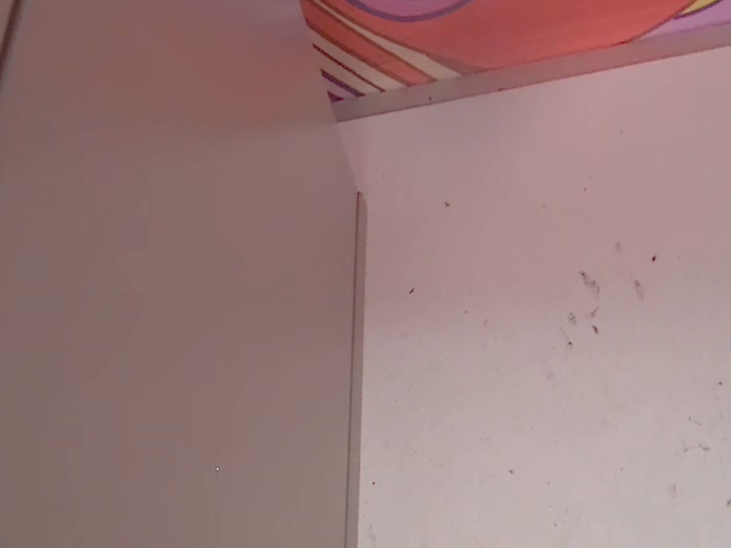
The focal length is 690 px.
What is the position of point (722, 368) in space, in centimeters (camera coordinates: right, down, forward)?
(19.6, 5.3, 41.3)

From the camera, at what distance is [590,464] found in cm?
39.8

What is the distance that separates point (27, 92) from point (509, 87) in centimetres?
45.5

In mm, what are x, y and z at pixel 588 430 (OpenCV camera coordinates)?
(126, 86, 408)

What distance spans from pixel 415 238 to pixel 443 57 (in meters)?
0.151

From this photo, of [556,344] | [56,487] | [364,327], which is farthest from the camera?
[364,327]

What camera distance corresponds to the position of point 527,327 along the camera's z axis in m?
0.448

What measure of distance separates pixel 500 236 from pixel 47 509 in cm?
39.4

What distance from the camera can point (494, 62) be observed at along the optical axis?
576mm

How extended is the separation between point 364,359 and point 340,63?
0.237 metres

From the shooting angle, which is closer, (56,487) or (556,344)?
(56,487)

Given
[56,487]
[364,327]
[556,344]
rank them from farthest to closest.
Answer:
[364,327] → [556,344] → [56,487]

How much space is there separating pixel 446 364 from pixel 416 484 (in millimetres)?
76

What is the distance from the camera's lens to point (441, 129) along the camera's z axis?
1.772 feet

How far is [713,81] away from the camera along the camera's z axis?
20.14 inches

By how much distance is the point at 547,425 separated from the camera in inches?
16.31

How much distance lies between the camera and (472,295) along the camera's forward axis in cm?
46.7

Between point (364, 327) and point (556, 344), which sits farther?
point (364, 327)

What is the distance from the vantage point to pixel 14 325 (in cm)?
12.3

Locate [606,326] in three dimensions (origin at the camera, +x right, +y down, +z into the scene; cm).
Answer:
(14.1, 3.3, 43.8)

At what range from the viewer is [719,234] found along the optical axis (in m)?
0.455

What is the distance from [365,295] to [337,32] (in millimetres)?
196
